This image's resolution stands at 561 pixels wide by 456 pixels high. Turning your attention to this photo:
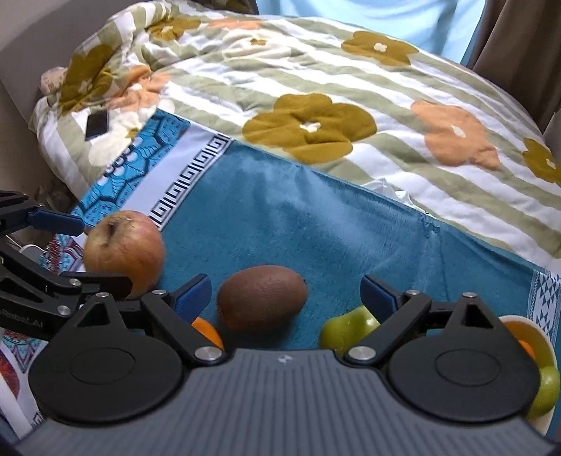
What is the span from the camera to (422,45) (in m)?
1.01

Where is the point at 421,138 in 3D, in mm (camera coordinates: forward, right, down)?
(562, 339, -190)

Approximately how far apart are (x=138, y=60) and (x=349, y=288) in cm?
99.4

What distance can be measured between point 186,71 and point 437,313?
0.94 m

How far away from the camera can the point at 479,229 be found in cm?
44.5

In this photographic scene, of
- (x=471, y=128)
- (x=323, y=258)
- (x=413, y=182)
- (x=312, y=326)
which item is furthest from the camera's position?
(x=471, y=128)

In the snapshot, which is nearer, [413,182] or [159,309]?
[159,309]

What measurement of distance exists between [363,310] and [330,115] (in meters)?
0.54

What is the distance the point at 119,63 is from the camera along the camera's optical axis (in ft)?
2.21

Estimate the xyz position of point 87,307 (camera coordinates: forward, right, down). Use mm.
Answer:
(69, -69, 33)

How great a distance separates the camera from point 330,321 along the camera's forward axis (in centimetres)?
16.1

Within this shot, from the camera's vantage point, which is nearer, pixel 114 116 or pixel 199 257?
pixel 199 257

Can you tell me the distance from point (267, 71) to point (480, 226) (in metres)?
0.72

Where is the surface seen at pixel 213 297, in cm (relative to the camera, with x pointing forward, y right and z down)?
(20.6, -5.9, 6.8)

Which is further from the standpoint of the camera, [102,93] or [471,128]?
[102,93]

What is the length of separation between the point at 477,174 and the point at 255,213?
58.8 centimetres

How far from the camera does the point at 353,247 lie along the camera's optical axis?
22.6 cm

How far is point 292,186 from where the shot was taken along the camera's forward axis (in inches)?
10.24

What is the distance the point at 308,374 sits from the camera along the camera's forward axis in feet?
0.17

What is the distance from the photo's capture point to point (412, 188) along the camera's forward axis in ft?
1.65

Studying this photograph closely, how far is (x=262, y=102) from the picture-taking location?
25.34 inches

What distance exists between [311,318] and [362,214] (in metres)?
0.11

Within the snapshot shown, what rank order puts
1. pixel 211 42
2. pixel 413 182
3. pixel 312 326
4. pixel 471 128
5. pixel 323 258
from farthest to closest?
pixel 211 42
pixel 471 128
pixel 413 182
pixel 323 258
pixel 312 326
